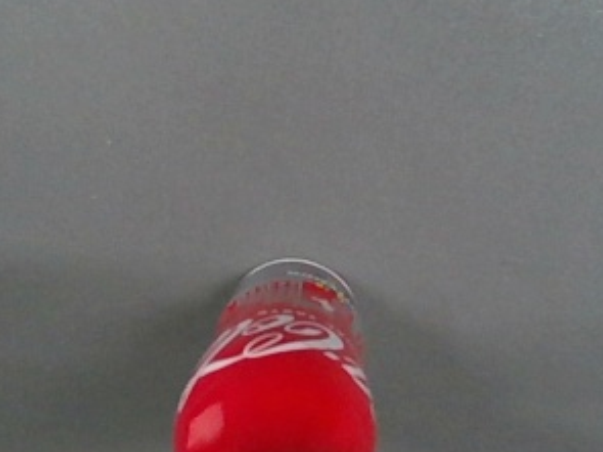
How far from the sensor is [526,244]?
0.300 metres

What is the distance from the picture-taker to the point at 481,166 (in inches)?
11.67

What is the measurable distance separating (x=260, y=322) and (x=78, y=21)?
0.140 meters

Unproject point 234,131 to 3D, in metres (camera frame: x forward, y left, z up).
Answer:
(0.297, 0.025, 0.035)

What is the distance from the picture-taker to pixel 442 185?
0.298m

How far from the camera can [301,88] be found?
294mm

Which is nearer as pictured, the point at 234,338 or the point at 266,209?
the point at 234,338

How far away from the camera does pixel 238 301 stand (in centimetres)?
27.1

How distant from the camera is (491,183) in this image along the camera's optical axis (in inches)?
11.70

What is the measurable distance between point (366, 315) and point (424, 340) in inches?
0.96

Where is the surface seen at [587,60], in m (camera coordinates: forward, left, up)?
(0.290, -0.105, 0.061)

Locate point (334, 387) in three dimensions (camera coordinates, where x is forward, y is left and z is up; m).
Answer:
(0.193, -0.008, -0.040)

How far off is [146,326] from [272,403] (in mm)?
137

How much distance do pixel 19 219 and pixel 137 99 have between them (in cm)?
6.6

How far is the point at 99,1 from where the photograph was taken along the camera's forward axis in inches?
11.43

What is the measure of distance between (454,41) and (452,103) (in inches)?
0.87

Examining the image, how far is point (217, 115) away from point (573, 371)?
17.0 centimetres

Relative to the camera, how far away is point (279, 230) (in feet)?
0.990

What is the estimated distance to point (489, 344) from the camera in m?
0.307

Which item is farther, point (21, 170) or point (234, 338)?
point (21, 170)

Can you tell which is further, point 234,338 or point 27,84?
point 27,84
